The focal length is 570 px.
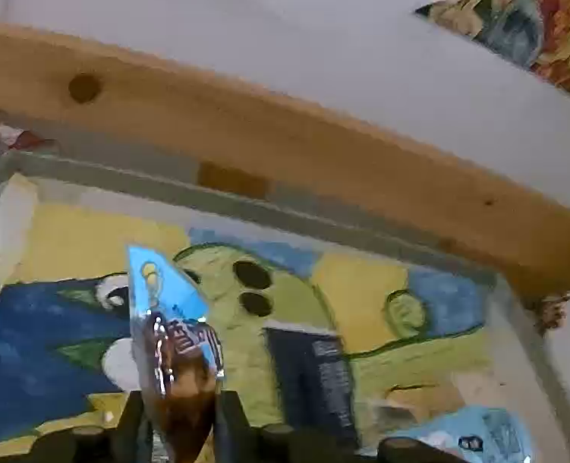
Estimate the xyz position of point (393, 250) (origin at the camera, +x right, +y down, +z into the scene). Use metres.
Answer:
(0.077, 0.013, 0.391)

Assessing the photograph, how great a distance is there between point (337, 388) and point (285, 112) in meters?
0.17

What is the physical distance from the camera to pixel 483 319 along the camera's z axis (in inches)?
15.64

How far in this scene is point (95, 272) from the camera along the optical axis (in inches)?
11.71

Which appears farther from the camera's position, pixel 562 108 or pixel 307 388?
pixel 562 108

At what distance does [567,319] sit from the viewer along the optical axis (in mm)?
370

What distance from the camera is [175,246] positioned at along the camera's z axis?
33.5cm

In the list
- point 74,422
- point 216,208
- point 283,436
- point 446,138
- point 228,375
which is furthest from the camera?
point 446,138

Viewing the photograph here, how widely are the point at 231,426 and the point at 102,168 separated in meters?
0.25

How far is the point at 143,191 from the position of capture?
339 mm

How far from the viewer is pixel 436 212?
1.288 ft

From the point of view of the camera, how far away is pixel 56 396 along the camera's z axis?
8.98 inches

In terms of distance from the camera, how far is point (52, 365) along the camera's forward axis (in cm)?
24.0

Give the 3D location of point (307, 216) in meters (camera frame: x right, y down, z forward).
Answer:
(0.015, -0.010, 0.365)

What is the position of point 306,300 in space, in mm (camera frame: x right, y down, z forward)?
(13, 42, 345)

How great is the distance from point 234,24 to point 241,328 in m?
0.22

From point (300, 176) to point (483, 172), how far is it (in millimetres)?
137

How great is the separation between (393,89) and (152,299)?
0.33 metres

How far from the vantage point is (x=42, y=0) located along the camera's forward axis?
36.2 centimetres

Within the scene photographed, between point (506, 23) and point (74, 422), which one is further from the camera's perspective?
point (506, 23)

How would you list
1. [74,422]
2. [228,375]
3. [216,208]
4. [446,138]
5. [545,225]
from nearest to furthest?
[74,422] < [228,375] < [216,208] < [545,225] < [446,138]

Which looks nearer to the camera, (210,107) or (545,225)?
(210,107)

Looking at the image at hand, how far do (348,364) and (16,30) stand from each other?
0.953 feet
